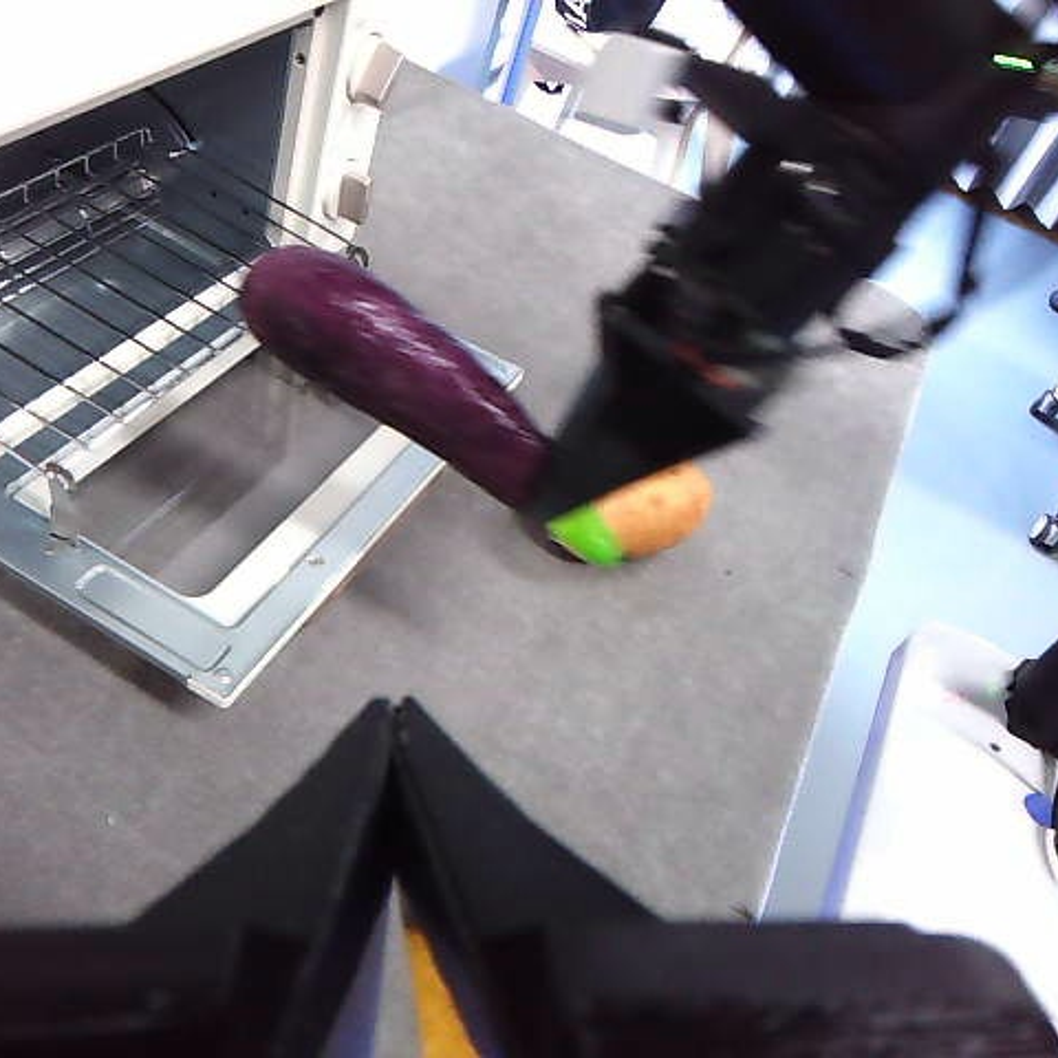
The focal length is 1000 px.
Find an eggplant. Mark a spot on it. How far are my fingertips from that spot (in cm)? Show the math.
Where the fingertips would meet: at (399, 770), depth ≈ 12.3 cm
Eggplant: at (318, 309), depth ≈ 37.2 cm
Forward = object depth - fingertip depth = 37.2 - 12.3 = 24.9 cm
Right of the fingertips ≈ -2.8 cm
Down from the fingertips ≈ -11.2 cm
Total distance = sqrt(forward^2 + right^2 + down^2) = sqrt(24.9^2 + (-2.8)^2 + (-11.2)^2) = 27.4 cm
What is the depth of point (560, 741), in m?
0.474
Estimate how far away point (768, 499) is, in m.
0.630
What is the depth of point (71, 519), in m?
0.441
